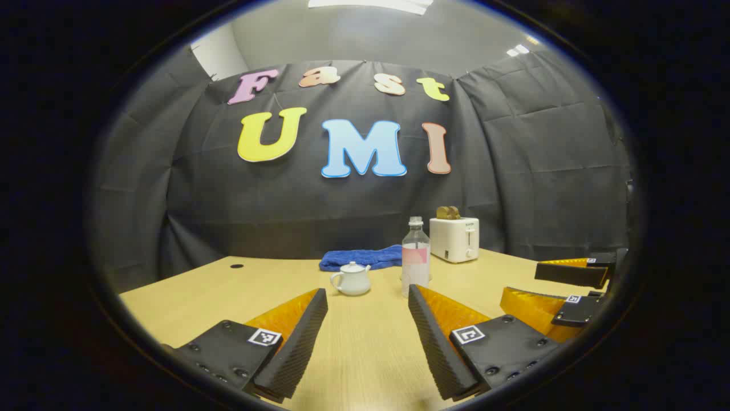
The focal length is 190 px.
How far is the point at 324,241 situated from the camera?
2.513ft

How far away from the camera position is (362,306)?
1.160 feet

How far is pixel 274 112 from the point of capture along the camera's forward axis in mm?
764

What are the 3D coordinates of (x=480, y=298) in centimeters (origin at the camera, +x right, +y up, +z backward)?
(25.9, -22.4, -30.1)

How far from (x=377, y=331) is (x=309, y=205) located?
2.043 ft

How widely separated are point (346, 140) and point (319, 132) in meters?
0.14

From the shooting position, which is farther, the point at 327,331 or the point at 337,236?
the point at 337,236

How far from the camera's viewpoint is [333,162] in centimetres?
77.0

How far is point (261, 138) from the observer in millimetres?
736

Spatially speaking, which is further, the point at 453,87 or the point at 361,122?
the point at 453,87

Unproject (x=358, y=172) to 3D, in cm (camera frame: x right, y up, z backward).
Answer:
(-2.7, 19.2, -78.4)

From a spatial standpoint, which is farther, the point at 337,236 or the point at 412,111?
the point at 412,111

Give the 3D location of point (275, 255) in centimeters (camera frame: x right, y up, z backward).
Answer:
(-40.9, -23.5, -74.4)

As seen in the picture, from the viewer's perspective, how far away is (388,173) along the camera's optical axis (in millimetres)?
796

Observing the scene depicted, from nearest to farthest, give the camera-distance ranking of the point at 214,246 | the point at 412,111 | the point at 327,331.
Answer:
1. the point at 327,331
2. the point at 214,246
3. the point at 412,111

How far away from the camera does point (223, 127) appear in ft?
2.34

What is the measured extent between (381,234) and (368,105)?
76.1 centimetres

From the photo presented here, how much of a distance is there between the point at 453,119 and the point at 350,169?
28.72 inches

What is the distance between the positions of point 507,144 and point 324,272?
1091mm

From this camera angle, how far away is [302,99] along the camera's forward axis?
792 millimetres

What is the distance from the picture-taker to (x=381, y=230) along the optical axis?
2.607ft

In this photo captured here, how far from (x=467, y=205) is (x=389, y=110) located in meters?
0.71

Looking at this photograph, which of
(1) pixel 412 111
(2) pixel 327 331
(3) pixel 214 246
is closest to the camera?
(2) pixel 327 331
